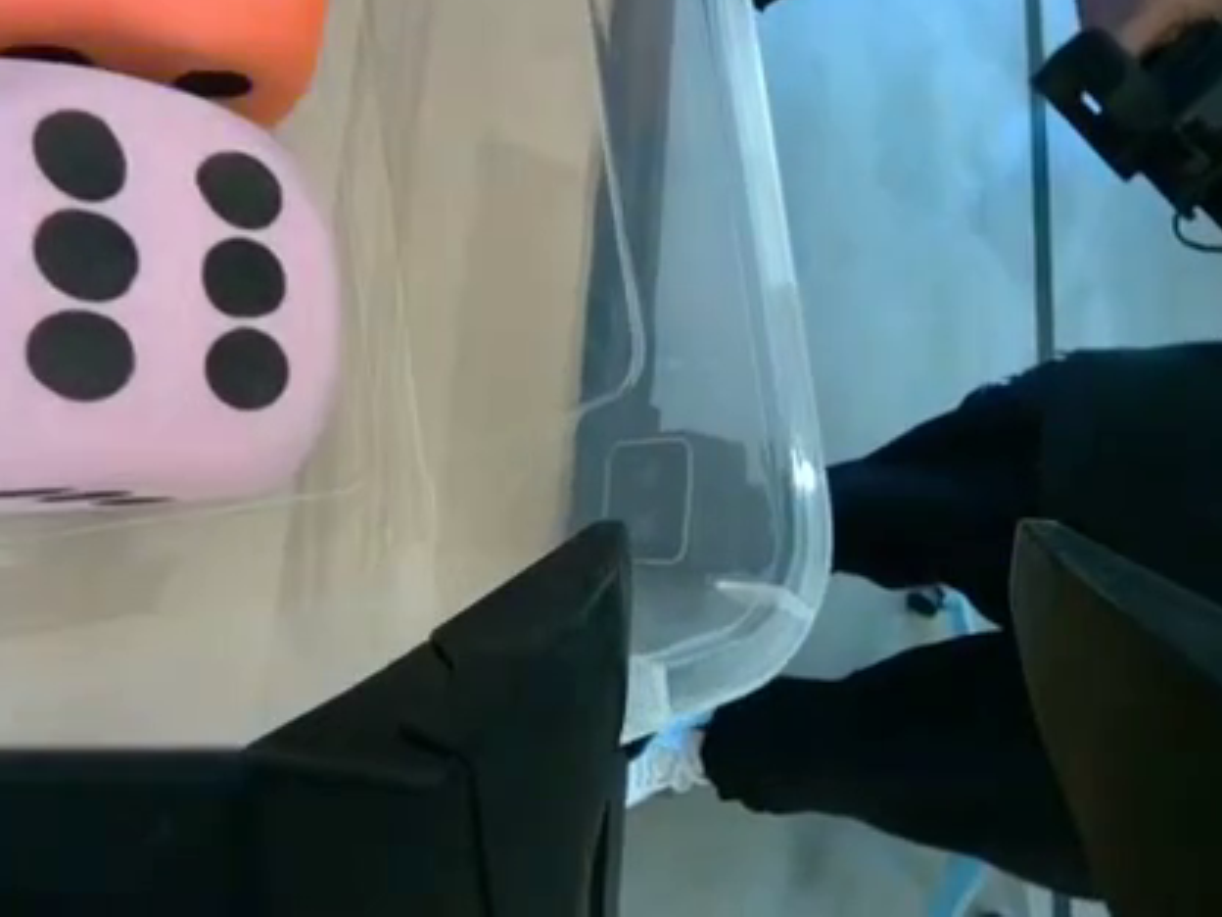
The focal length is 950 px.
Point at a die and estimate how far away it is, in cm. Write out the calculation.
Pixel: (74, 260)
Endpoints: (69, 69), (69, 506)
Size in pixels = 506 − 69 = 437 px
True size ≈ 8.2 cm
Depth = focal length × true size ÷ size in pixels = 950 × 8.2 ÷ 437 = 17.8 cm
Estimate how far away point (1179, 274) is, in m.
2.348
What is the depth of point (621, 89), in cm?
39.0
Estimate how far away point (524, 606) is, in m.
0.082
